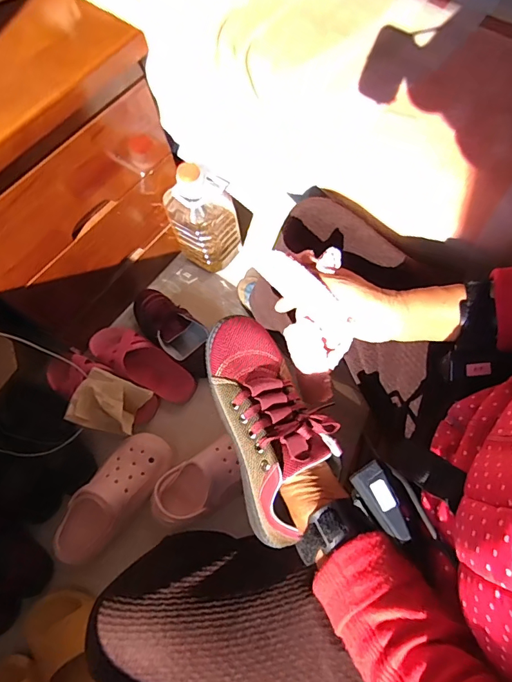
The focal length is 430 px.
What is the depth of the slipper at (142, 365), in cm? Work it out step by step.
Edges: (94, 334), (191, 398)
Actual span across the view ≈ 25.5 cm
Apparent span = √((191 - 94)² + (398 - 334)²) = 116 px
Depth = focal length × actual span / apparent span = 430 × 25.5 / 116 = 94.5 cm
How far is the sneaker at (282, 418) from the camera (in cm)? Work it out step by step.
Edges: (229, 317), (297, 543)
Actual span across the view ≈ 23.9 cm
Apparent span = √((297 - 229)² + (543 - 317)²) = 236 px
Depth = focal length × actual span / apparent span = 430 × 23.9 / 236 = 43.5 cm
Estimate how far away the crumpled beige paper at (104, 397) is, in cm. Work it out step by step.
Edges: (68, 400), (133, 431)
Actual span across the view ≈ 14.3 cm
Apparent span = √((133 - 68)² + (431 - 400)²) = 72 px
Depth = focal length × actual span / apparent span = 430 × 14.3 / 72 = 85.4 cm
